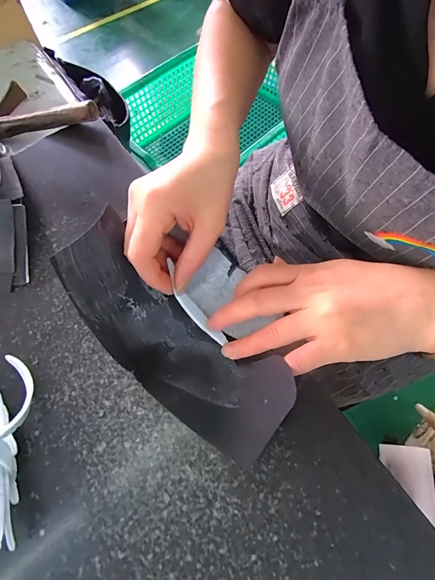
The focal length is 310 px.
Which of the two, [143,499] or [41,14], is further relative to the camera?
[41,14]

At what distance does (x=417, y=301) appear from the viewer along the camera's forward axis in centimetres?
18.7

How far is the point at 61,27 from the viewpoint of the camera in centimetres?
178.2

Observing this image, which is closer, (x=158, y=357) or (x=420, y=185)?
(x=420, y=185)

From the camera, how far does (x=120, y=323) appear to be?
240mm

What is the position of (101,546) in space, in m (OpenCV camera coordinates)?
(-0.073, 0.162, 0.208)

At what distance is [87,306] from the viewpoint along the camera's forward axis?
22.8cm

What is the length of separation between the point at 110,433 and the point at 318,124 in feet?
0.876

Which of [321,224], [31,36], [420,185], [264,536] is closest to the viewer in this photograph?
[420,185]

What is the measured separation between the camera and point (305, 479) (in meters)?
0.215

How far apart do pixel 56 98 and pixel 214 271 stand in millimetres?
386

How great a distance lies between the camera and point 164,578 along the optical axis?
0.658ft

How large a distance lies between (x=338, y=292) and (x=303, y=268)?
0.034m

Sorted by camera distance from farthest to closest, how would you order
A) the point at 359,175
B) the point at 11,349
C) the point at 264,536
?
the point at 11,349, the point at 264,536, the point at 359,175

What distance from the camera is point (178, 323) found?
24.5 cm

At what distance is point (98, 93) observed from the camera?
50.3 centimetres

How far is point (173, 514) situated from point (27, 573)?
95 mm

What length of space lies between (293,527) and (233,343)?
0.120m

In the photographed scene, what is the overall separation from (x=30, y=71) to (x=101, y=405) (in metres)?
0.499

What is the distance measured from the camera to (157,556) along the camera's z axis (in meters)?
0.205

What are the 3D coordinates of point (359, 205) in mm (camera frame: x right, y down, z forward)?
(98, -59, 205)

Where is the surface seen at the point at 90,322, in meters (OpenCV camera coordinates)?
(-0.093, 0.023, 0.228)
